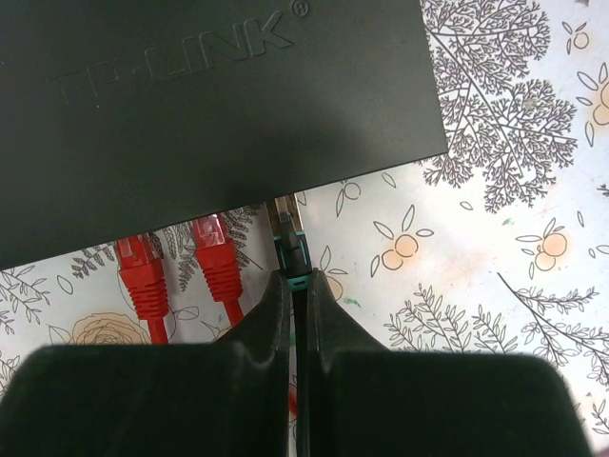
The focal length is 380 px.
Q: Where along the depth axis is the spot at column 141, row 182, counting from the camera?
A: 0.120 m
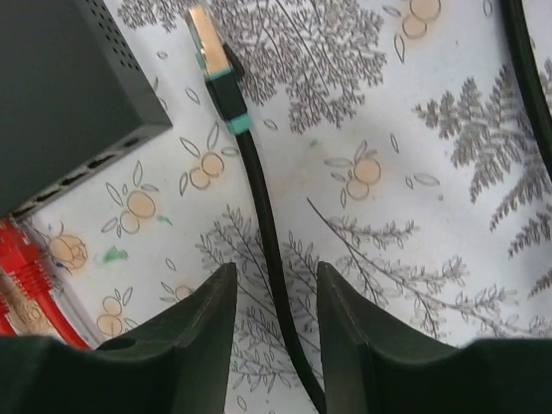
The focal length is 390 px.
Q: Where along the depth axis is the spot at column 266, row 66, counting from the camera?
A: 0.148 m
